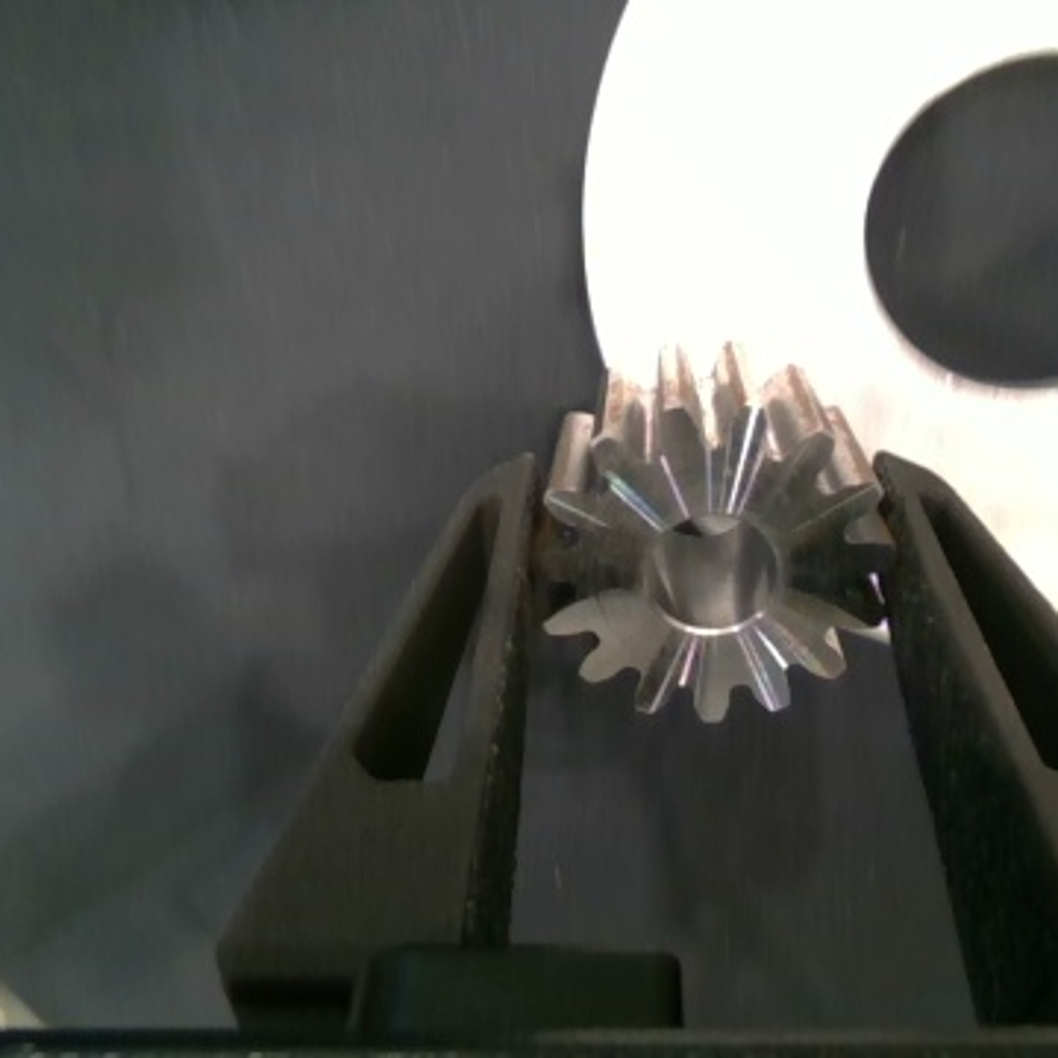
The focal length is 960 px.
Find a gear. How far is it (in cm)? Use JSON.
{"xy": [712, 489], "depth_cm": 10.7}
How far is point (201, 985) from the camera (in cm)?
23.0
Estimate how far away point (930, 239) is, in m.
0.149
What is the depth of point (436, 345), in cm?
17.0
